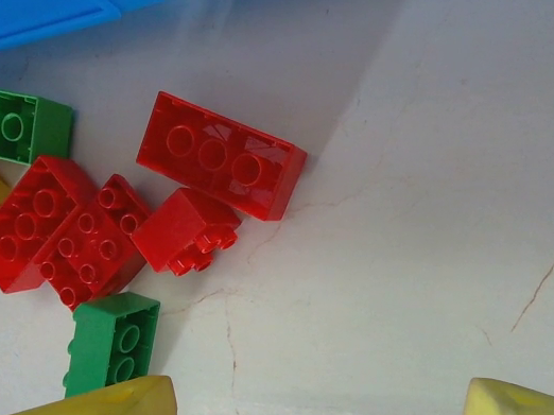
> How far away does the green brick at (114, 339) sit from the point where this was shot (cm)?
Around 18.3 cm.
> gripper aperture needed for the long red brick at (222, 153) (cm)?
Just about 3.0 cm.
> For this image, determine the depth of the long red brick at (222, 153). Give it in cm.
16.8 cm.
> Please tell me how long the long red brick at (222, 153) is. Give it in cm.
Looks like 6.6 cm.
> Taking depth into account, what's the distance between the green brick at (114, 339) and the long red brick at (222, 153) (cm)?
9.5 cm or so.
